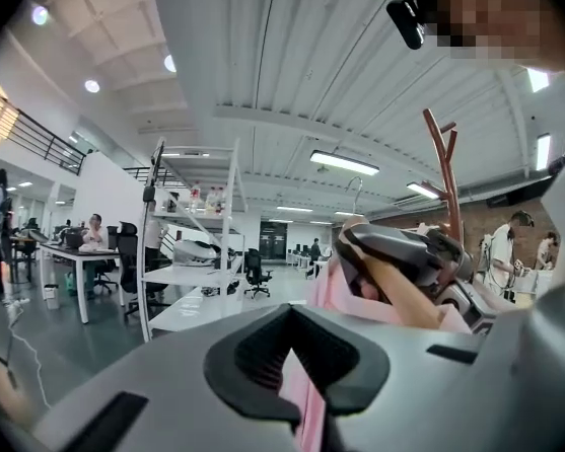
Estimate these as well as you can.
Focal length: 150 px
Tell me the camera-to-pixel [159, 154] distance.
Maybe 3.0 feet.
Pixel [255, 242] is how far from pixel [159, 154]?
Straight line: 15.1 feet.
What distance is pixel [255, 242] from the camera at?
I'd estimate 17.6 feet.
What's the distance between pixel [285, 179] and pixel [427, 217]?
Close to 15.4 feet.
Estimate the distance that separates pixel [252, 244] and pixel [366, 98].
Roughly 16.2 feet.
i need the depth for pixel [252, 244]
The depth is 17.5 feet.
